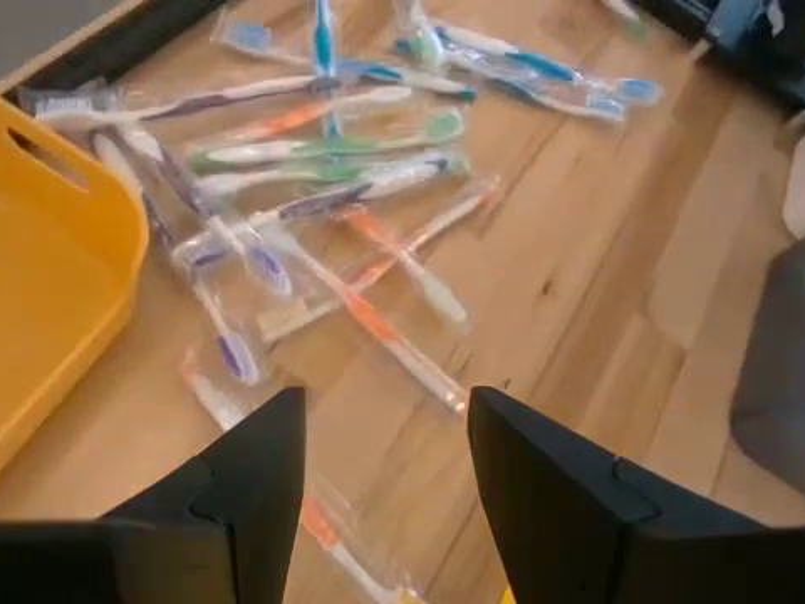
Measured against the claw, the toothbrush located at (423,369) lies right.
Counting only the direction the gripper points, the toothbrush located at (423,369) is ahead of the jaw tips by 19cm.
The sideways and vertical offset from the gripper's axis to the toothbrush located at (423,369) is 3cm right and 9cm down.
